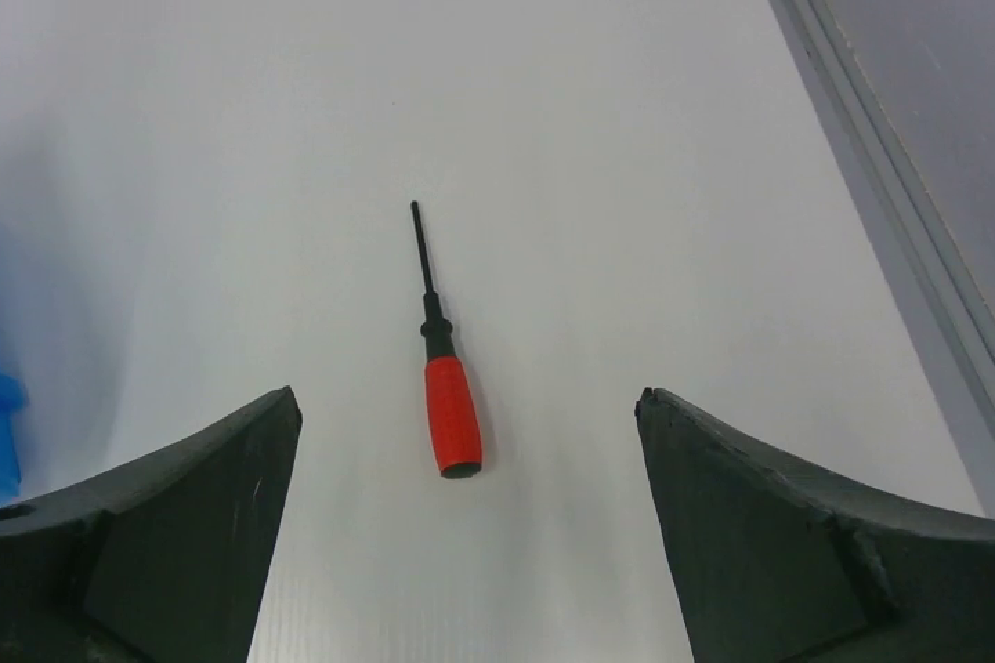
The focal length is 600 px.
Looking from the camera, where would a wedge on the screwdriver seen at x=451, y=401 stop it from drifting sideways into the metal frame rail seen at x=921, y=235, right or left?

Right

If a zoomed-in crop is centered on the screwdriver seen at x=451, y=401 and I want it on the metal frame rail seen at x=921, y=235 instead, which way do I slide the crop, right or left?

Right

